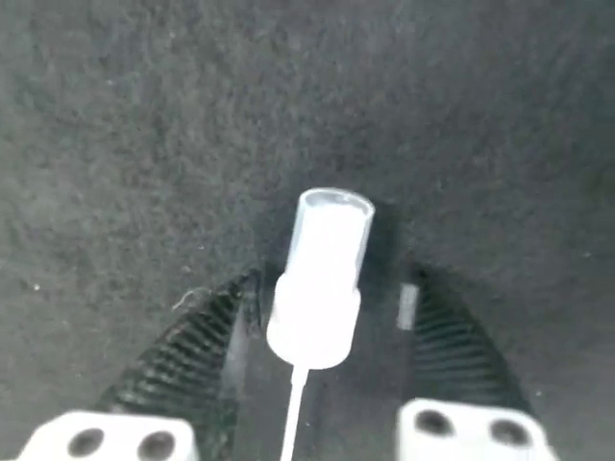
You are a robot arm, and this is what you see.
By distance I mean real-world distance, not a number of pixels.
- What distance separates point (127, 198) from point (461, 272)? Roughly is fine. Spell it out.
- ninety millimetres
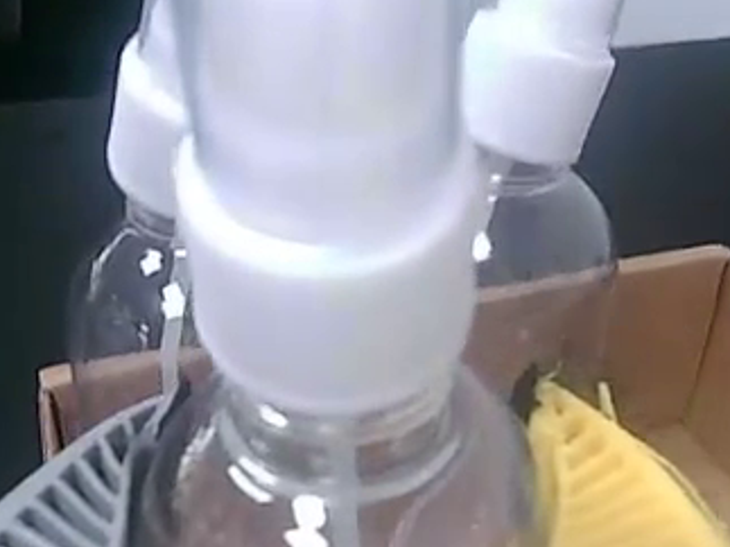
- What distance separates point (62, 48) from point (561, 306)? Roughly is fine. Spell it out.
- one thousand four hundred nine millimetres
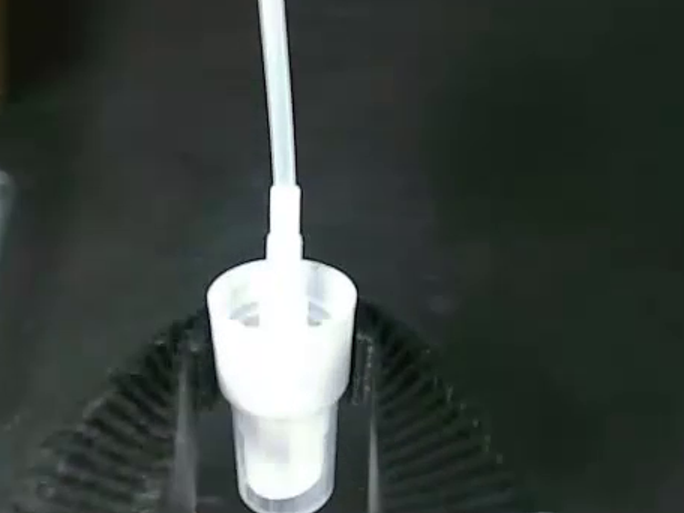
- What distance separates point (659, 347) from point (624, 69)? Roughly is fine. Spell it out.
- ninety-one millimetres
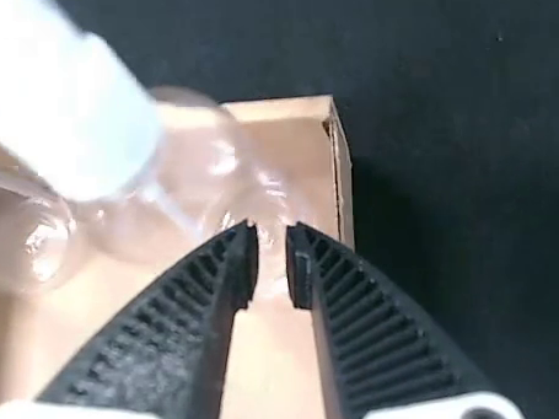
- What distance separates point (476, 138) from point (418, 336)? Roughly is fine. Spell it out.
- one hundred seventeen millimetres
